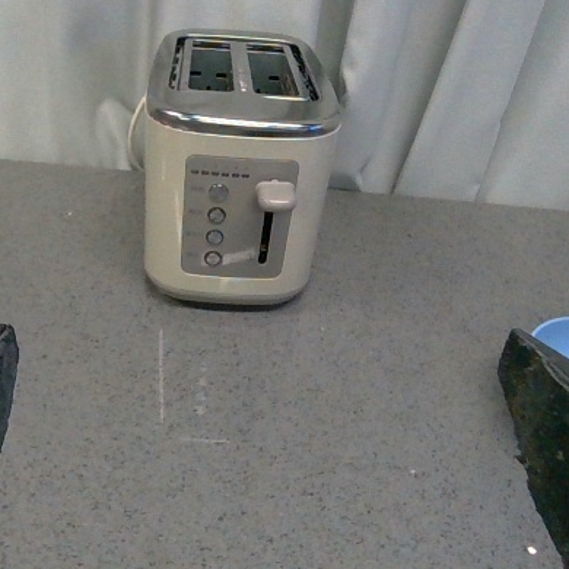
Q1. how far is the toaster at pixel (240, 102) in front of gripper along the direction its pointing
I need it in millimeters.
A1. 344

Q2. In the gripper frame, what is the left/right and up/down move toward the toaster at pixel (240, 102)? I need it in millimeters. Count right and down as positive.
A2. 20, 61

